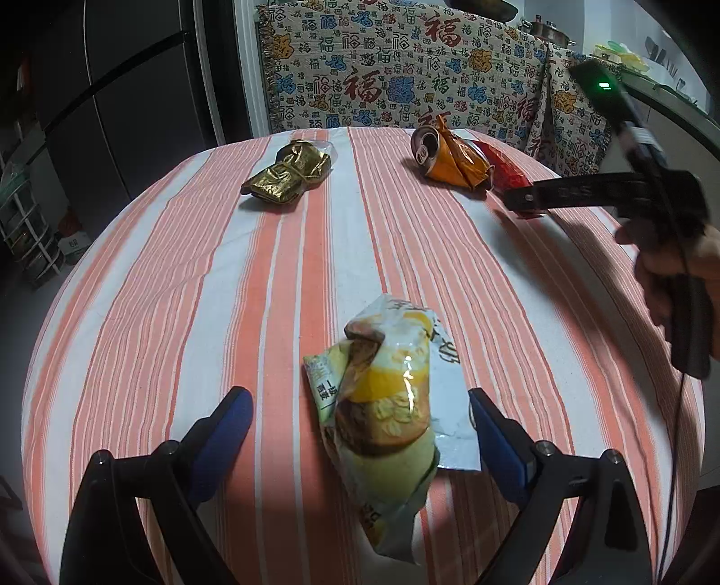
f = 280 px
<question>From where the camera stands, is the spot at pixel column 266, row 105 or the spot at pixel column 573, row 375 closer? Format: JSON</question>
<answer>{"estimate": "spot at pixel column 573, row 375"}</answer>
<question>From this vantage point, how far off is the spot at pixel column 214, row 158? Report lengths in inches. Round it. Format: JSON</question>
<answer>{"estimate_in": 11}</answer>
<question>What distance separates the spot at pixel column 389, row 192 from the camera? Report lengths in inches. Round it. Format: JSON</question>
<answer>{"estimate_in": 9}</answer>
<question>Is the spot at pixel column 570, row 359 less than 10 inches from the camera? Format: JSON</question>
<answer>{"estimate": true}</answer>
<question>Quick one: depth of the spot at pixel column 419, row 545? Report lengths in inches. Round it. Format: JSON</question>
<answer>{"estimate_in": 3}</answer>
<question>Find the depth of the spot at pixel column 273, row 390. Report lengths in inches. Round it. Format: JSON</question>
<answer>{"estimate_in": 5}</answer>
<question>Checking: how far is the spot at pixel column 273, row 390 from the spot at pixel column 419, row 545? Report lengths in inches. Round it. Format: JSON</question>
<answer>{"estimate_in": 4}</answer>
